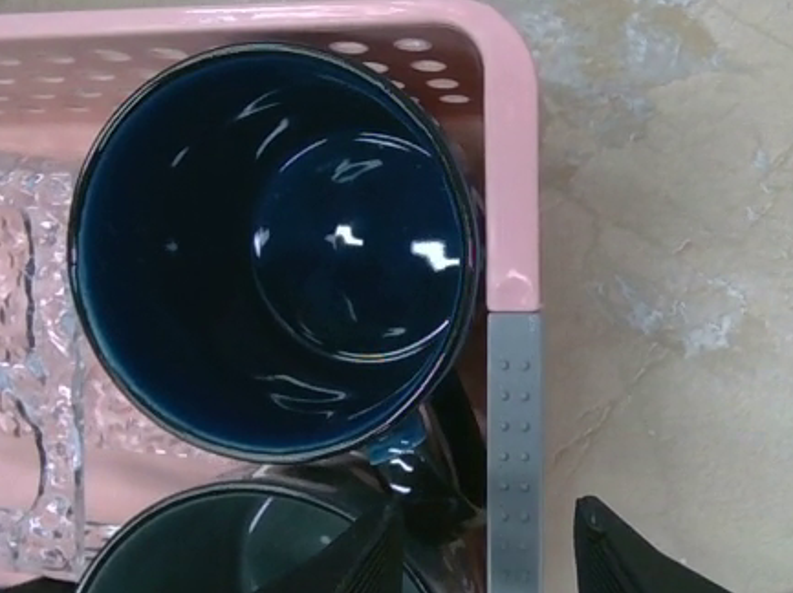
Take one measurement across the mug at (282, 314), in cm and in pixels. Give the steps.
Actual span ≈ 8.7 cm
Opposite edges: (249, 48), (301, 460)
Apparent span = √((301 − 249)² + (460 − 48)²) = 415 px
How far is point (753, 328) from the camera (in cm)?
23.7
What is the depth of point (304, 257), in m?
0.236
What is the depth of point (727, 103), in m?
0.235
